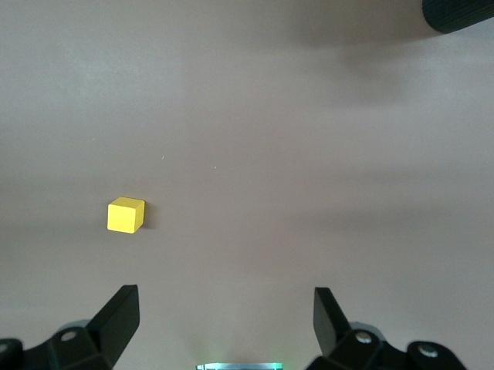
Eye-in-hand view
Q1. the block, width
A1. roughly 6 centimetres

Q2. Along the viewing direction, how far away is the block?
A2. roughly 53 centimetres

